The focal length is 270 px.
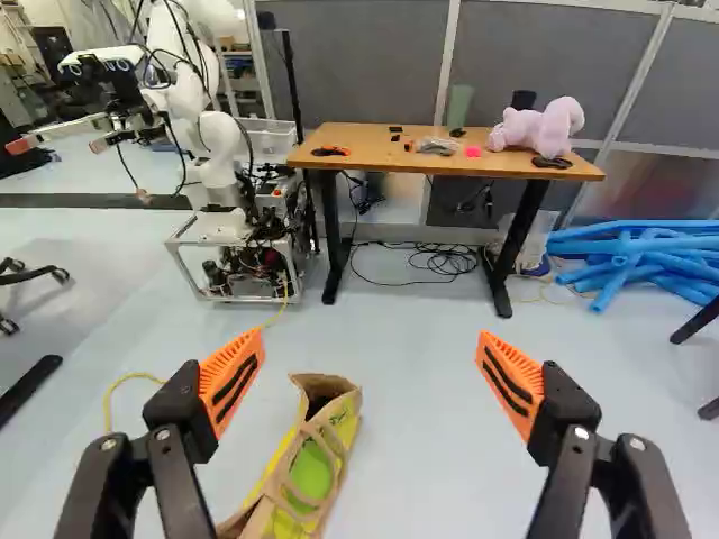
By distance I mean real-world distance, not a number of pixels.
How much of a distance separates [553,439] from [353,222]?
156.5cm

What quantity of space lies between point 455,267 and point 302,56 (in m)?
1.248

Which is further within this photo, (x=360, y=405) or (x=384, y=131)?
(x=384, y=131)

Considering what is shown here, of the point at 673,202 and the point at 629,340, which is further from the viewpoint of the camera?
the point at 673,202

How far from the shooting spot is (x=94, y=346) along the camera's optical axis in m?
1.166

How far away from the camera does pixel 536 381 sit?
131mm

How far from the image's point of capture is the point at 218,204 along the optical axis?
0.940 metres

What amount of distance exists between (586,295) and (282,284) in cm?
153.9

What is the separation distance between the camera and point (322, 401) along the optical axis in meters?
0.765

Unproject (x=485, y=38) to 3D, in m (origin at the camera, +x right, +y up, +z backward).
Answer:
(0.479, 1.017, -1.100)

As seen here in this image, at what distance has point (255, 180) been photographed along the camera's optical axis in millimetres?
1153

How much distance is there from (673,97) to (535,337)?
1272mm

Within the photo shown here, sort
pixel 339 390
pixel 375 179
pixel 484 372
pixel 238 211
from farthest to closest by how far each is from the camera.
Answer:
pixel 375 179 > pixel 238 211 > pixel 339 390 > pixel 484 372

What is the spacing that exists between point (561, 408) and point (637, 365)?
146.2 centimetres

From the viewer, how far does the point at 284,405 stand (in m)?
0.972

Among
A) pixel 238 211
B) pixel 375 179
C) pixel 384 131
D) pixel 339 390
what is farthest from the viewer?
pixel 375 179

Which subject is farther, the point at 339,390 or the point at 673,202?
the point at 673,202

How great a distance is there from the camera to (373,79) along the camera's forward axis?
1185mm

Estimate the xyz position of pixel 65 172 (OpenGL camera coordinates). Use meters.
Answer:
(-3.272, 1.182, -2.755)

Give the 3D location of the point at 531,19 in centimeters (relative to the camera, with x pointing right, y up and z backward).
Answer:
(64.7, 105.9, -104.8)

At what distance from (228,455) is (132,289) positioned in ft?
3.766

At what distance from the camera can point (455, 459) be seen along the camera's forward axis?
0.856 metres

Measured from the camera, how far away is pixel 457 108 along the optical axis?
46.01 inches
